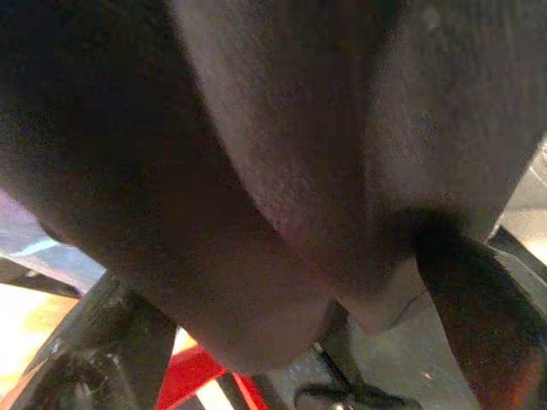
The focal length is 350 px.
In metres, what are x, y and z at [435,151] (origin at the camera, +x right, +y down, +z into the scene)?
(0.033, -0.011, 0.073)

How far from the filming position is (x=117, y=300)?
0.064 meters

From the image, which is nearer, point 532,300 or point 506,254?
point 532,300

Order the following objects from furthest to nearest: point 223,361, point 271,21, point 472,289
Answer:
point 223,361
point 472,289
point 271,21

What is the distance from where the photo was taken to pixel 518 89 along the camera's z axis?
64 millimetres

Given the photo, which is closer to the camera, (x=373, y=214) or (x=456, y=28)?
(x=456, y=28)

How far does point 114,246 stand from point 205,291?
23mm

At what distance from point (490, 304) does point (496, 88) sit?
42 mm

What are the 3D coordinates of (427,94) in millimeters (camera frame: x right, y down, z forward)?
(28, -21, 65)

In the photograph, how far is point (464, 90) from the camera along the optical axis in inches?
2.51

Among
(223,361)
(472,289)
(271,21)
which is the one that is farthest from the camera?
(223,361)

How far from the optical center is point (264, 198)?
6.5cm

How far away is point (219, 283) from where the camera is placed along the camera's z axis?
0.075 meters

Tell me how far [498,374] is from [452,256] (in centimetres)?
2.7

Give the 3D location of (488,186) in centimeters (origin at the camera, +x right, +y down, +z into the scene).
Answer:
(5.2, -0.4, 8.5)

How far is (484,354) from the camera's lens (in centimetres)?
6.6

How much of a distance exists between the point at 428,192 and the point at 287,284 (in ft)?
0.135

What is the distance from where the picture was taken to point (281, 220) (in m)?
0.069

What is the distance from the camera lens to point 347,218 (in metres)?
0.076

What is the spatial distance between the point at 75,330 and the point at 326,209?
0.169 ft

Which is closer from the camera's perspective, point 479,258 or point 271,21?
point 271,21

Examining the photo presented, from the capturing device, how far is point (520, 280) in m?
0.076
